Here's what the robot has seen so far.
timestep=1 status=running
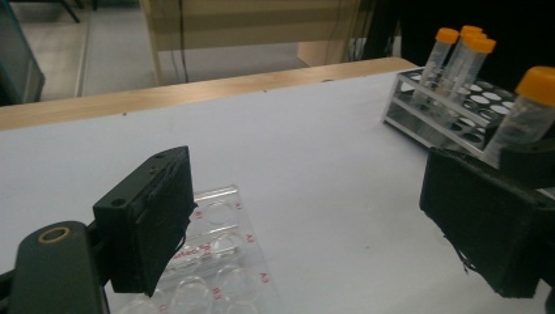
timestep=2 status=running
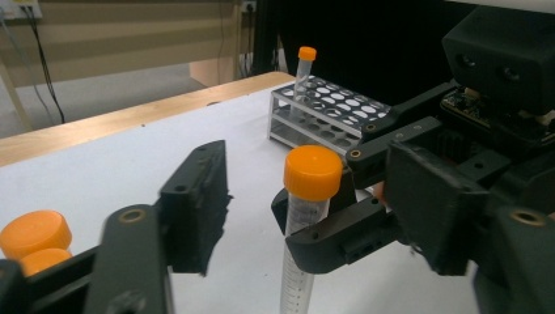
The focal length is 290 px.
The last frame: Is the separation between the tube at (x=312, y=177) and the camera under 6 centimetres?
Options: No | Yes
No
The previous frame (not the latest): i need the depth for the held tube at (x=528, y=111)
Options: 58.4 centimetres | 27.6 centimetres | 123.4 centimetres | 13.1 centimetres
13.1 centimetres
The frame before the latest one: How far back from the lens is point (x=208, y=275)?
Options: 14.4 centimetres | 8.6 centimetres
14.4 centimetres
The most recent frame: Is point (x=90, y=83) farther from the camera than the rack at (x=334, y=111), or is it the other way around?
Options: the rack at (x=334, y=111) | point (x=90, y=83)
point (x=90, y=83)
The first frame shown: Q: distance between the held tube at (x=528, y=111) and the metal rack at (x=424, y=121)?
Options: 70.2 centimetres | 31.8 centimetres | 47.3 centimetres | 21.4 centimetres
21.4 centimetres
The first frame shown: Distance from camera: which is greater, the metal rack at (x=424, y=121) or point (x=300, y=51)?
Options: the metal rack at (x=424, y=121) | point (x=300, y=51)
point (x=300, y=51)
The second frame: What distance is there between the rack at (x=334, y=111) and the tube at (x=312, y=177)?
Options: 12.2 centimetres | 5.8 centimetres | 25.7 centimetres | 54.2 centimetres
25.7 centimetres
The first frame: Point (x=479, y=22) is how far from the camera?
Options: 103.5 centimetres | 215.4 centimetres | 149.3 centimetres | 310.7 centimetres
103.5 centimetres
